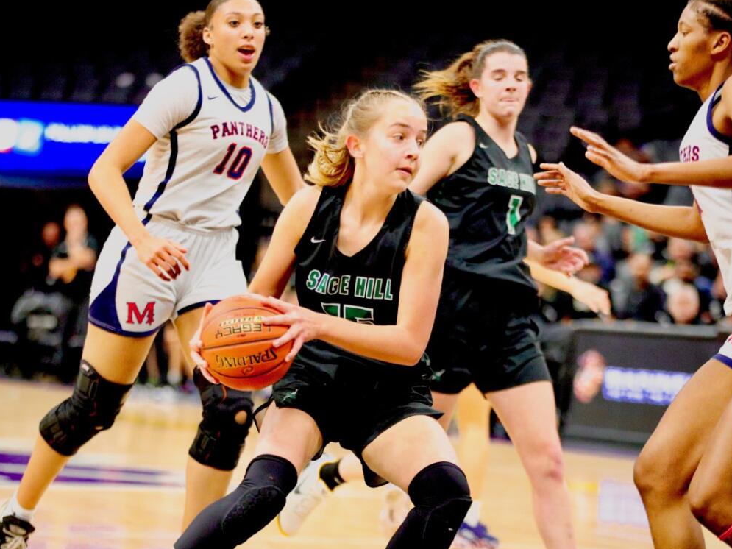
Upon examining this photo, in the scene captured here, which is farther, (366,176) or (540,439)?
(540,439)

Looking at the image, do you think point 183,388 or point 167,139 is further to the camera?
point 183,388

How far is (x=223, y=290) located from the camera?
8.21m

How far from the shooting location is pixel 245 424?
7.83 metres

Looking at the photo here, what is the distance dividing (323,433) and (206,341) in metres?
0.60

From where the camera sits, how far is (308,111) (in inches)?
1234

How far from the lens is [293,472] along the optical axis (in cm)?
640

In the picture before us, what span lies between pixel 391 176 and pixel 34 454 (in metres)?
1.91

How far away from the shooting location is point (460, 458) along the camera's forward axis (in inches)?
401

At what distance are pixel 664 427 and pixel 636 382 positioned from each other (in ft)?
37.8

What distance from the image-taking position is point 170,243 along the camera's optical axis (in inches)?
289

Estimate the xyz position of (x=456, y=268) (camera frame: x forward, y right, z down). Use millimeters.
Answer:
(9043, 359, -22)

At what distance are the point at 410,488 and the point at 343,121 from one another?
148 centimetres

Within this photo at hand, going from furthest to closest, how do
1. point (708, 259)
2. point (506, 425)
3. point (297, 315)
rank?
point (708, 259) > point (506, 425) > point (297, 315)

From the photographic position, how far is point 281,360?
6.18 meters

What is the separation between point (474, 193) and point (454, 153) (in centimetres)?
18

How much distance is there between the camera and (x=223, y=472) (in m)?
7.93

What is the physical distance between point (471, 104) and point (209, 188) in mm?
1793

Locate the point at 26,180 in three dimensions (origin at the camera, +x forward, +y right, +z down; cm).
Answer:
(2846, -425, -117)

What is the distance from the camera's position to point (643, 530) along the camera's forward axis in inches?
469

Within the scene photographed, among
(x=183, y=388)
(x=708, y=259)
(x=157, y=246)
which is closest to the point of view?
(x=157, y=246)

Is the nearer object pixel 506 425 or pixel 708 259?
pixel 506 425

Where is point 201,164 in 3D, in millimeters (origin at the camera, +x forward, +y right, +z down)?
(8181, -593, -396)
